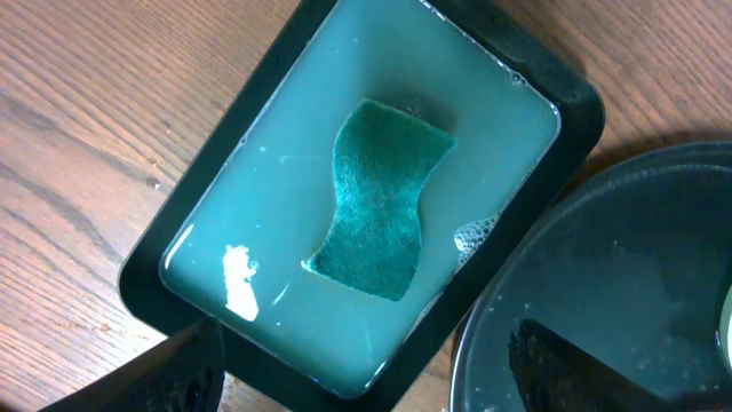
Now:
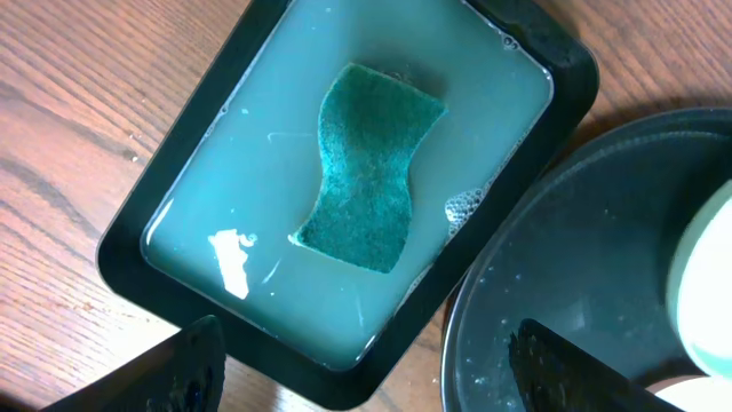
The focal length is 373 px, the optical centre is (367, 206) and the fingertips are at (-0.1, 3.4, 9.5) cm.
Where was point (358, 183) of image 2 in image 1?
[370, 213]
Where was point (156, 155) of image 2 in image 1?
[179, 183]
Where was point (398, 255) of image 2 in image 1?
[408, 284]
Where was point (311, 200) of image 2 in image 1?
[325, 228]
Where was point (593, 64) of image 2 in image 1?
[598, 101]
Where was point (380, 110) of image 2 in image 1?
[392, 143]
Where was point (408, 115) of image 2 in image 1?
[420, 147]
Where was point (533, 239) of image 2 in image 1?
[542, 269]
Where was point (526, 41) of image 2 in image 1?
[534, 78]
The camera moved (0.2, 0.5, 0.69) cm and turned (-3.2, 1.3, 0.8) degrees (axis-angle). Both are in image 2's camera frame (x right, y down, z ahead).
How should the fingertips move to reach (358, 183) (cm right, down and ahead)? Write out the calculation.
Match in image 1: (370, 213)
Lens distortion: small
Without the rotation = (370, 213) rotated by (3.2, -1.3, -0.8) degrees = (361, 192)
Disparity in y = 192 - 183 = 9 px, too small to triangulate
Depth by eye ≈ 21.4 cm
Right of the camera = (x - centre x) · depth / focal length = (358 - 367) · 21.4 / 373 = -0.5 cm
Down from the camera = (y - centre y) · depth / focal length = (183 - 206) · 21.4 / 373 = -1.3 cm
From the fingertips = (right, down, depth) - fingertips = (-0.5, -1.3, 21.4) - (-0.1, 3.4, 9.5) = (-0.4, -4.7, 11.9) cm
Is that point where the fingertips would close? no
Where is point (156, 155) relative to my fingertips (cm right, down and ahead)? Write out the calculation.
Match in image 1: (179, 183)
Lens distortion: small, but the point shifts too little to triangulate reliably
Depth by eye ≈ 19.3 cm
Right of the camera = (x - centre x) · depth / focal length = (156 - 367) · 19.3 / 373 = -10.9 cm
Down from the camera = (y - centre y) · depth / focal length = (155 - 206) · 19.3 / 373 = -2.6 cm
From the fingertips = (right, down, depth) - fingertips = (-10.9, -2.6, 19.3) - (-0.1, 3.4, 9.5) = (-10.8, -6.0, 9.8) cm
Is that point where the fingertips would close? no
